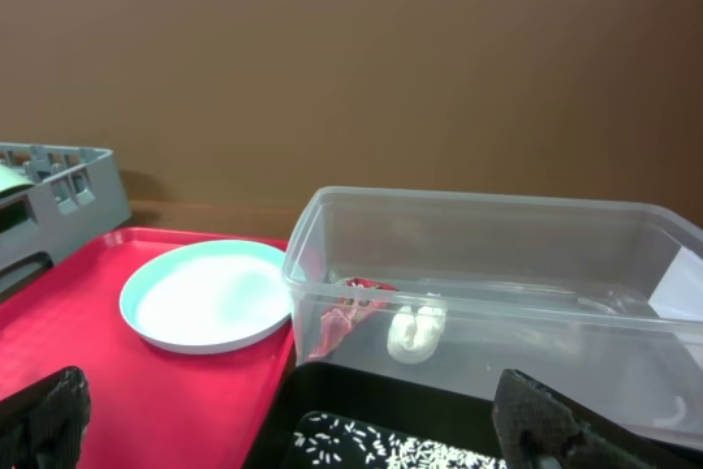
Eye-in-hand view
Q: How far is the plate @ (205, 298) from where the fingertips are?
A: 35.7 centimeters.
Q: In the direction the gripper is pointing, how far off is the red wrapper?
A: 16.2 centimeters.
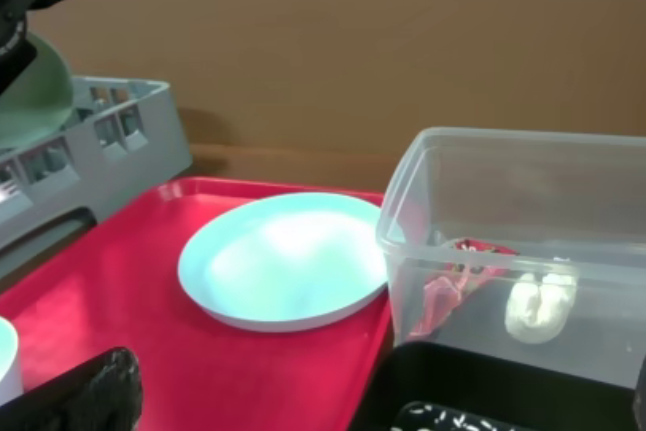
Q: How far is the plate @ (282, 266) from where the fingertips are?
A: 35.5 centimeters.
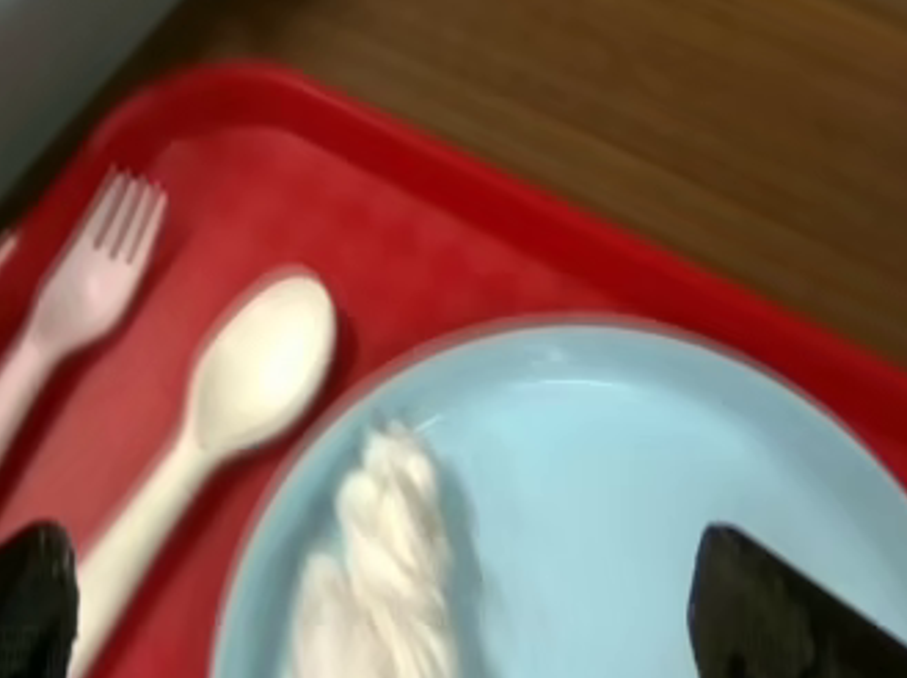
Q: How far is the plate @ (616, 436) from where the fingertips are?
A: 16.4 centimeters.
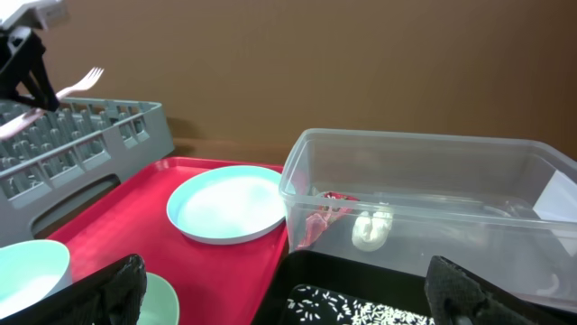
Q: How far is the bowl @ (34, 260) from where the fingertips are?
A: 35.4 centimeters.
